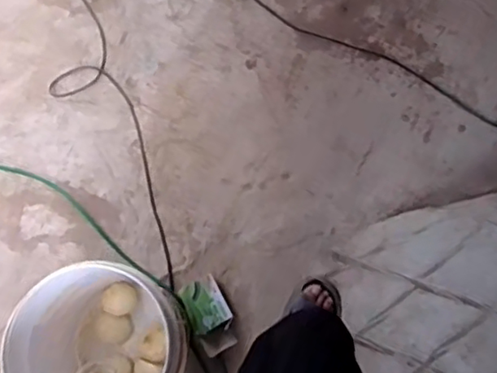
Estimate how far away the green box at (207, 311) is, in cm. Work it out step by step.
Opposite edges: (193, 281), (225, 350)
Physical size ≈ 17.4 cm
Apparent size = √((225 − 193)² + (350 − 281)²) = 76 px
Focal length ≈ 600 px
Distance from the camera = focal length × physical size / apparent size = 600 × 17.4 / 76 = 137.4 cm
